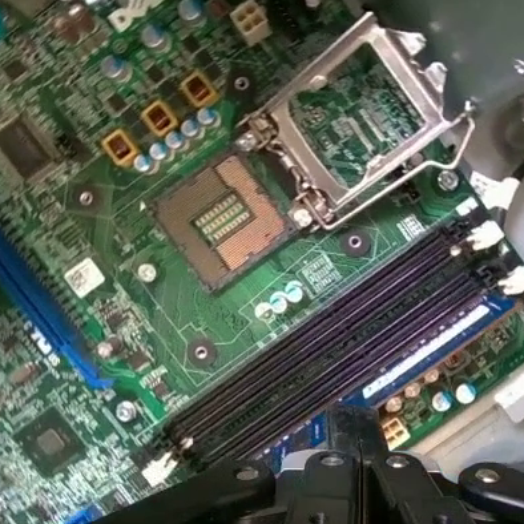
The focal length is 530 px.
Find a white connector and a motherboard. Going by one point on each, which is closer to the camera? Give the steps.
White connector: pixel (249, 16), depth: about 18.7 cm
Motherboard: pixel (133, 302), depth: about 20.8 cm
Depths: 18.7 < 20.8
Closer to the camera: white connector
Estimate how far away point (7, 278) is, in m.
0.20
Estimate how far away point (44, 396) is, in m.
0.21
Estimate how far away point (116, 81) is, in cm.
19.8
